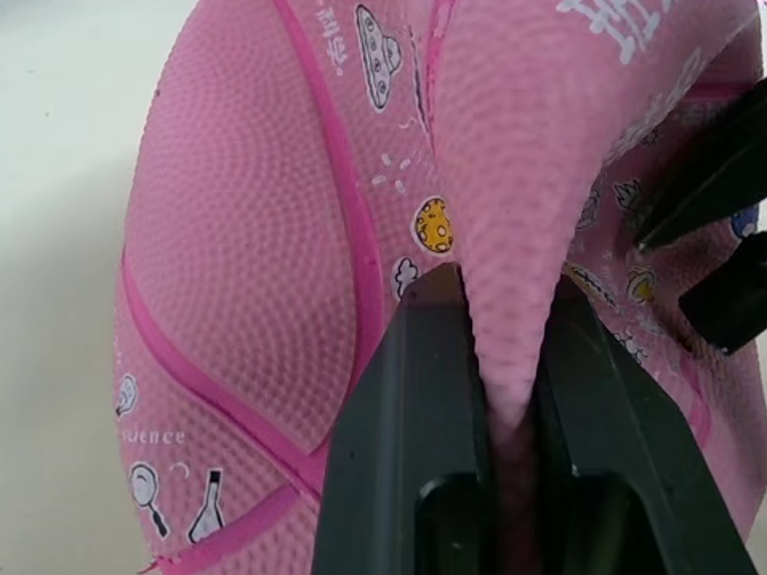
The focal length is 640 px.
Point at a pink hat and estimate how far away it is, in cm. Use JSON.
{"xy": [391, 154], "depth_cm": 11.4}
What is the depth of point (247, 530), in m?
0.095
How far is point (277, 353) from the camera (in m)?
0.104
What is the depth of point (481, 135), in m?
0.071
